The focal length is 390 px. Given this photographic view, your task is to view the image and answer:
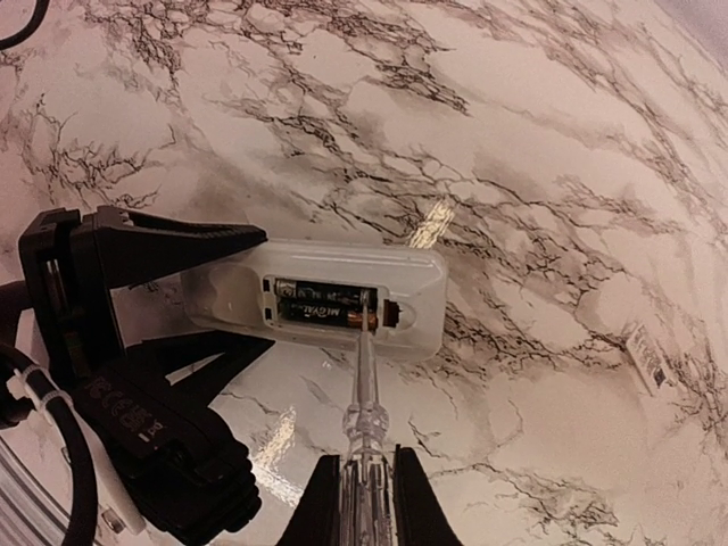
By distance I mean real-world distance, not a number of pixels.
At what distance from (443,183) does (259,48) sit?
0.16 meters

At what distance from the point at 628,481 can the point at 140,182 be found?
38.8cm

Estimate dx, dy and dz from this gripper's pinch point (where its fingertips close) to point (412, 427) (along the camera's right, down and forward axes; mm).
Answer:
(29, 36, 111)

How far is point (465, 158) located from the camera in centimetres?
23.2

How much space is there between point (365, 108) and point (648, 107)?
24.6cm

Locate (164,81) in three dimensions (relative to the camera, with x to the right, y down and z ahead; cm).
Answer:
(-13.6, -13.5, 23.5)

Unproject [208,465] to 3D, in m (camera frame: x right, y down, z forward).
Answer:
(-0.031, 0.041, 0.071)

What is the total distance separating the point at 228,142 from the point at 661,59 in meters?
0.40

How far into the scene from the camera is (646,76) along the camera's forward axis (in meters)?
0.26

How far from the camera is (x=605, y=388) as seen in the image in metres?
0.21

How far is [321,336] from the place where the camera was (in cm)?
17.1

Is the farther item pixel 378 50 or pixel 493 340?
pixel 378 50

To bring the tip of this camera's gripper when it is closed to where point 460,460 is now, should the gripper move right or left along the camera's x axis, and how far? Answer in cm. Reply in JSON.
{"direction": "right", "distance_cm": 5.8}

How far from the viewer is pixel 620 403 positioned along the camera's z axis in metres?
0.21

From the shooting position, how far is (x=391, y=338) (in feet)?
0.54

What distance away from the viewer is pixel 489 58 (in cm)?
24.7

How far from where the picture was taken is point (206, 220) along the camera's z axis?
0.22 meters

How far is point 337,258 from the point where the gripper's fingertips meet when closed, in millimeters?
88

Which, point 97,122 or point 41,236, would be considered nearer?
point 41,236

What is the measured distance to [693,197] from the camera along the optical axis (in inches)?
9.34

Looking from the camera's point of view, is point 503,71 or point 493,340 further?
point 503,71

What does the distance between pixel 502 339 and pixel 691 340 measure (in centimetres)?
17.0

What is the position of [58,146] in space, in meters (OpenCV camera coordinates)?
(-0.222, -0.093, 0.226)

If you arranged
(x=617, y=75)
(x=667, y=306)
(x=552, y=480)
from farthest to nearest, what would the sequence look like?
(x=617, y=75) > (x=667, y=306) > (x=552, y=480)

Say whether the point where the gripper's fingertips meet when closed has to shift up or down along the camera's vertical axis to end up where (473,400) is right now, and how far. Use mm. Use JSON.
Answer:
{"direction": "down", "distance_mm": 23}

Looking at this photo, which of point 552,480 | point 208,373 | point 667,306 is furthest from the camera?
point 667,306

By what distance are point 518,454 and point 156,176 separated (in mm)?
281
